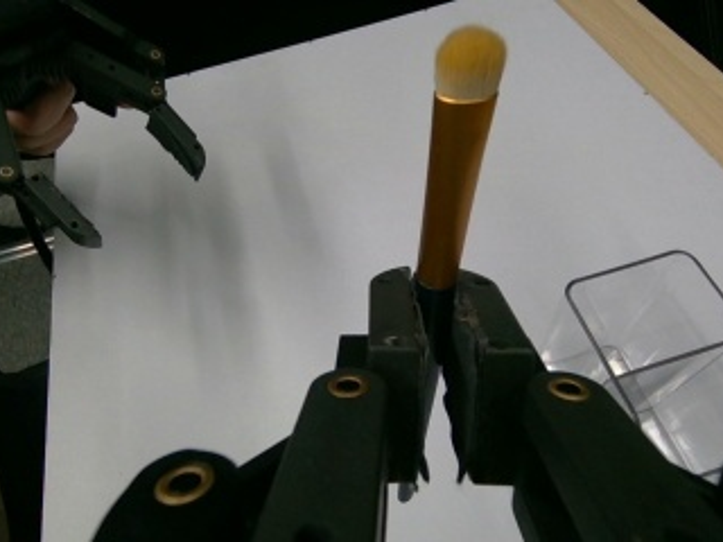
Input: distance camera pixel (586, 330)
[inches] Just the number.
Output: 8
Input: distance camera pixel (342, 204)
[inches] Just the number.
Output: 15
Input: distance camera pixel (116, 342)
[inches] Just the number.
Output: 13
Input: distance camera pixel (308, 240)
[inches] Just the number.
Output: 14
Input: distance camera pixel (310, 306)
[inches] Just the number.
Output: 13
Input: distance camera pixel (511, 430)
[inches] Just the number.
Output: 3
